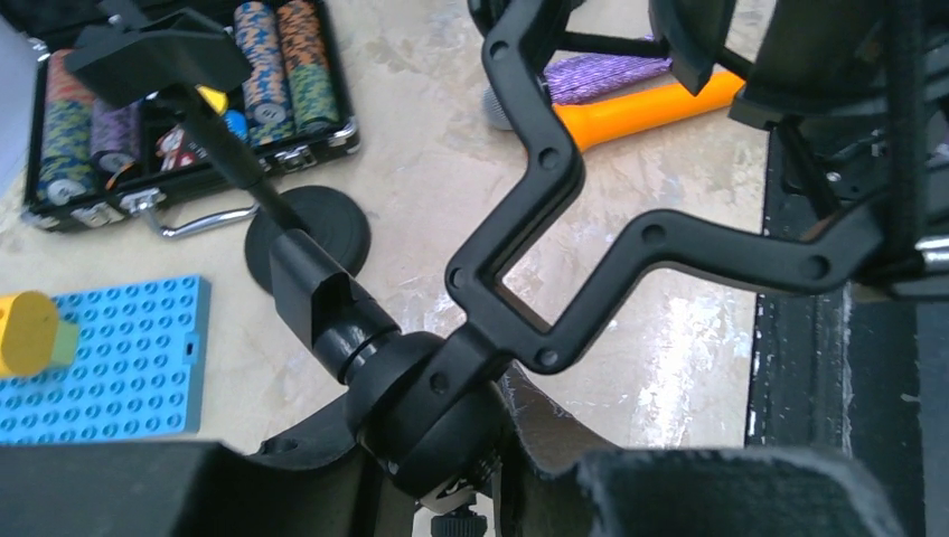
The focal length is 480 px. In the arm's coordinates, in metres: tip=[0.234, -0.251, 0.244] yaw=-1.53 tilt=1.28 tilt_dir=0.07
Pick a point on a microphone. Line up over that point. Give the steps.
Microphone: pixel (601, 122)
Going straight down, the gripper lands at: (499, 436)
Error right in the picture ≈ 0.096 m
Error up in the picture ≈ 0.255 m
Picture right, in the arm's axes = (cos(yaw), sin(yaw)) = (cos(-1.53), sin(-1.53)) = (0.041, -0.999)
Picture up, in the arm's axes = (-sin(yaw), cos(yaw)) = (0.999, 0.041)
Move = error right × picture right + error up × picture up = 0.096 × (0.041, -0.999) + 0.255 × (0.999, 0.041) = (0.259, -0.085) m
Target = tip + move = (0.234, -0.251) + (0.259, -0.085) = (0.493, -0.336) m
Length of the move = √(0.259² + (-0.085)²) = 0.273 m
Lined up before the move (within 0.02 m)? 0.273 ≥ 0.02, so no
